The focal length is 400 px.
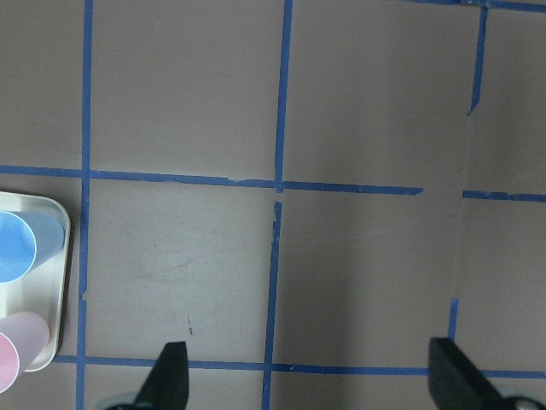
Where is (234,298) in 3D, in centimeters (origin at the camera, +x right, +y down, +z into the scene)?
(-5.3, 11.9, 51.2)

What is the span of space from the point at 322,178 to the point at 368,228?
0.291ft

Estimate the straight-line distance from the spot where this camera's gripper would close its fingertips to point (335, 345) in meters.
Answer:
0.389

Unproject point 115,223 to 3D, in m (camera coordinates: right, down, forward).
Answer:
(-0.201, 0.021, 0.498)

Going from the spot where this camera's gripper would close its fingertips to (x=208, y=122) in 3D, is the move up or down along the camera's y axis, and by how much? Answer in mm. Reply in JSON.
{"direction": "up", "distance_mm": 162}

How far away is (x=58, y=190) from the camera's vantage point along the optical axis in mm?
492

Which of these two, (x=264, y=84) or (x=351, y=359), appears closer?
(x=264, y=84)

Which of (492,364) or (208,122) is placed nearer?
(208,122)

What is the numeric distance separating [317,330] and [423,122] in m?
0.300

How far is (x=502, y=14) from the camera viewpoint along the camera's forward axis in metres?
0.495

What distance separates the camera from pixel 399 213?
0.511 metres

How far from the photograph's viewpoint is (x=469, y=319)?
0.527 meters

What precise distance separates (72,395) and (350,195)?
444 millimetres

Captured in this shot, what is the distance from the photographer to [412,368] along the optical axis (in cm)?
53.0

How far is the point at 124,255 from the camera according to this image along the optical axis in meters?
0.502

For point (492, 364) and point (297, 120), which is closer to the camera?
point (297, 120)

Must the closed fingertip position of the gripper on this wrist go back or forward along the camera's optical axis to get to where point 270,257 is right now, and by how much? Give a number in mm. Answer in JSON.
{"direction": "forward", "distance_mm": 349}

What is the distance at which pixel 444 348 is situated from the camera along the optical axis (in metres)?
0.135

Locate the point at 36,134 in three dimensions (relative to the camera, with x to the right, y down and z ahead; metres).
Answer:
(-0.294, -0.089, 0.485)

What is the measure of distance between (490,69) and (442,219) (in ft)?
0.655

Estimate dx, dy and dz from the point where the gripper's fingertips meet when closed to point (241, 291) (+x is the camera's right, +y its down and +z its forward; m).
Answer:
(-0.057, 0.052, 0.352)

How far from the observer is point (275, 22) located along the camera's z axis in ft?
1.592

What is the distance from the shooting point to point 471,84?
0.501m

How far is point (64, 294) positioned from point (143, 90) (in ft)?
0.906

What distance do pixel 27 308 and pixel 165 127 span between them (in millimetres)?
288
